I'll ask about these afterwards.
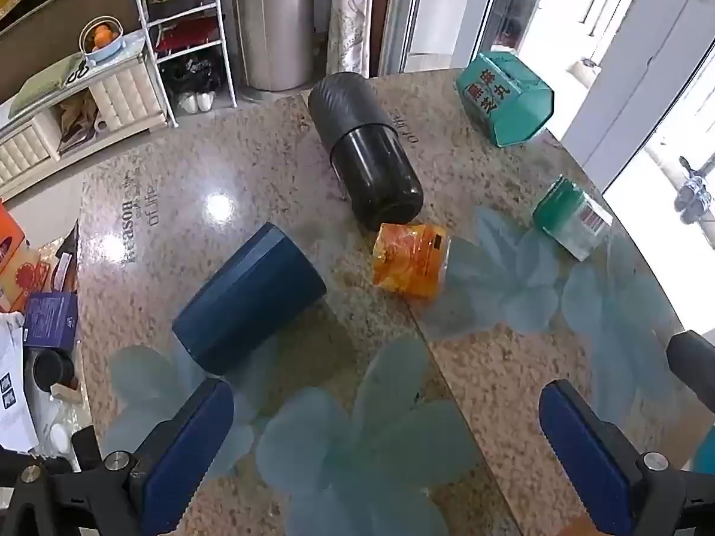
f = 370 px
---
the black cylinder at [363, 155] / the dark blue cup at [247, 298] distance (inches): 6.5
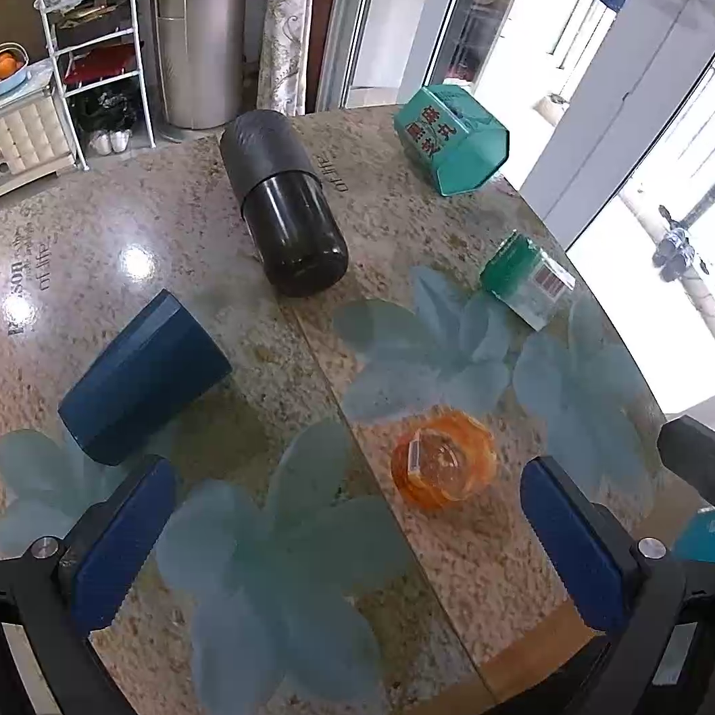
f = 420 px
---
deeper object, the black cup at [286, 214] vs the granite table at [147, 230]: granite table
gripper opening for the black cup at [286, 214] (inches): 2.8
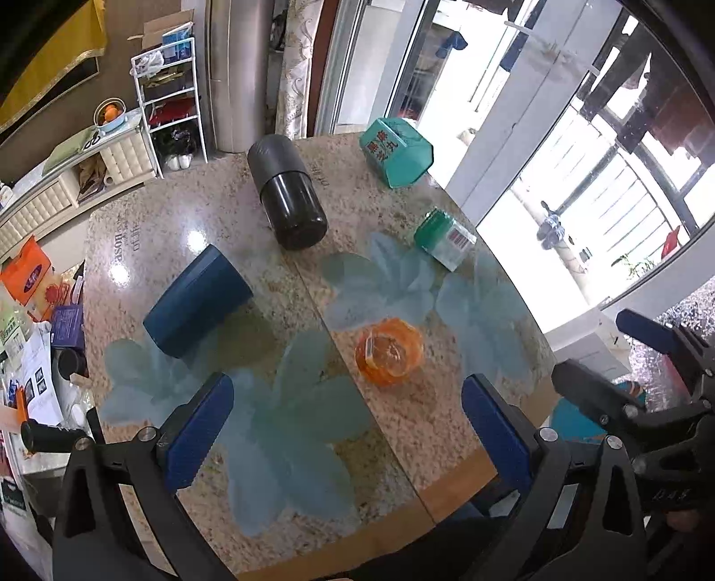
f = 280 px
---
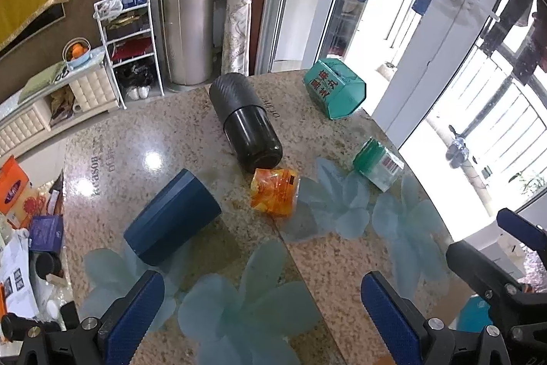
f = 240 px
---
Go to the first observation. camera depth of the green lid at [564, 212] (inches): 13.6
